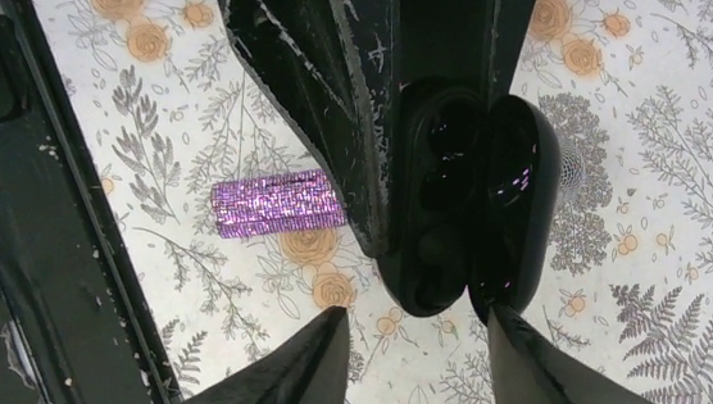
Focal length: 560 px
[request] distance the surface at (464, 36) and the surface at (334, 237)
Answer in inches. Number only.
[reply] 9.8
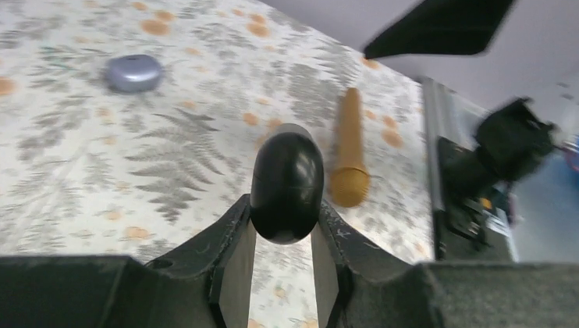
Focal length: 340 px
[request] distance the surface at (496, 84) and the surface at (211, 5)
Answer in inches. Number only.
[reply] 24.3
